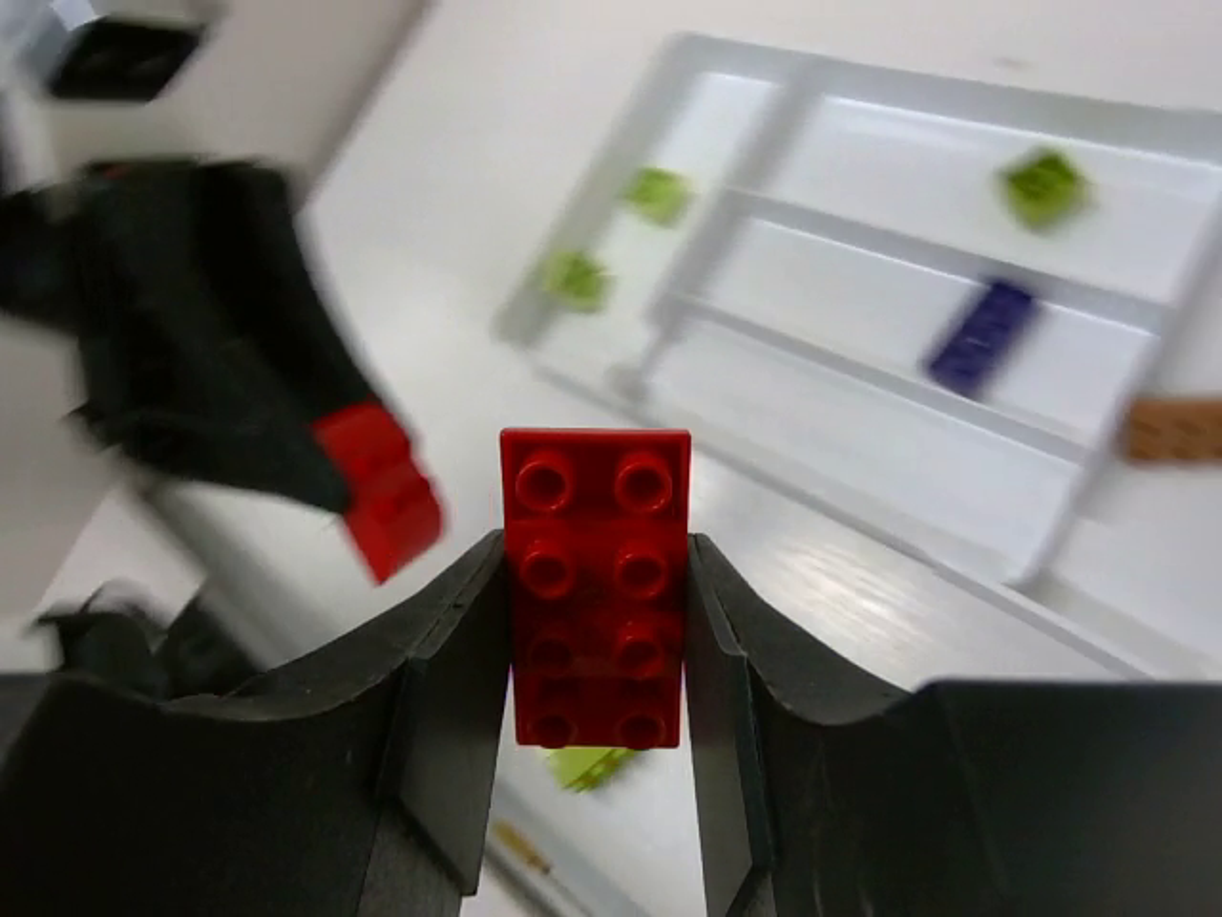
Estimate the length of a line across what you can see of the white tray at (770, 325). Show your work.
Actual size ≈ 26.9 cm
Edge pixels: (763, 476), (959, 81)
Size in pixels = √((959 - 763)² + (476 - 81)²) = 441 px
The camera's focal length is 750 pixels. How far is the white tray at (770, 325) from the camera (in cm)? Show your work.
Distance = focal length · actual size / size in pixels = 750 · 26.9 / 441 = 45.7 cm
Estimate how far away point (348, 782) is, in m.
0.061
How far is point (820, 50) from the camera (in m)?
0.530
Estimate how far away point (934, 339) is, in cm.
42.8
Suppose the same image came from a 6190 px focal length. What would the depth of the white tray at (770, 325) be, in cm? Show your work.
Distance = focal length · actual size / size in pixels = 6190 · 26.9 / 441 = 377.6 cm
